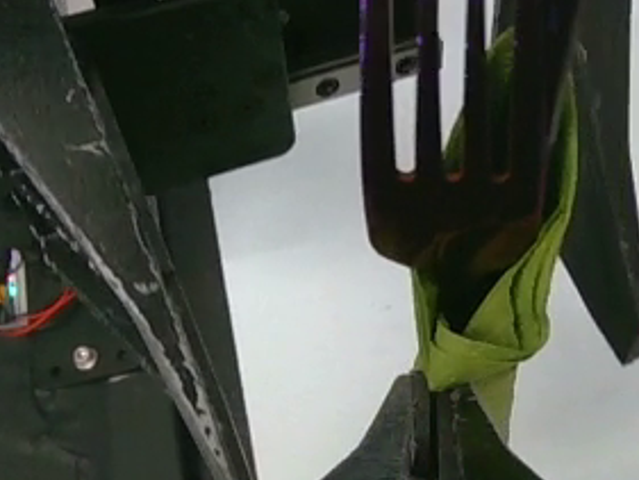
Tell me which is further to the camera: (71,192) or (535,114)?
(71,192)

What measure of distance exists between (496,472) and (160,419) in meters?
0.464

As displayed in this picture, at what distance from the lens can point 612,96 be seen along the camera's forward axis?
0.166 meters

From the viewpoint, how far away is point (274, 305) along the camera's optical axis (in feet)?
1.844

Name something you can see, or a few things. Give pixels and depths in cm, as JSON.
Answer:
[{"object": "fork", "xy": [471, 146], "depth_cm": 11.9}]

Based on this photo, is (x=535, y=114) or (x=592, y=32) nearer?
(x=535, y=114)

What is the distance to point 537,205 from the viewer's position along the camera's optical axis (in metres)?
0.122

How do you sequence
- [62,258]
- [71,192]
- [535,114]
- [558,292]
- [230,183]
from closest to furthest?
[535,114], [71,192], [62,258], [558,292], [230,183]

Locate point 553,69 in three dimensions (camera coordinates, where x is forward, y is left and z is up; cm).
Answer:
(11.8, -3.1, 2.3)

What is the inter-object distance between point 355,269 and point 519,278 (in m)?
0.432

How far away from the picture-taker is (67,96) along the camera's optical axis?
15.0 centimetres

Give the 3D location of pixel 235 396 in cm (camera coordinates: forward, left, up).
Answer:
(54.2, 4.9, -9.5)

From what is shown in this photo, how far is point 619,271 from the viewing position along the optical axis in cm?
16.9

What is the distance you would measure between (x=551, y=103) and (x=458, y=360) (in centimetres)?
4.1

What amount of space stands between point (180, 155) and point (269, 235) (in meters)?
0.376

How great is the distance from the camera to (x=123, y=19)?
17.9 centimetres

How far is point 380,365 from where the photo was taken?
0.532 meters

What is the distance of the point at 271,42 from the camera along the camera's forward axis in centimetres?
19.2
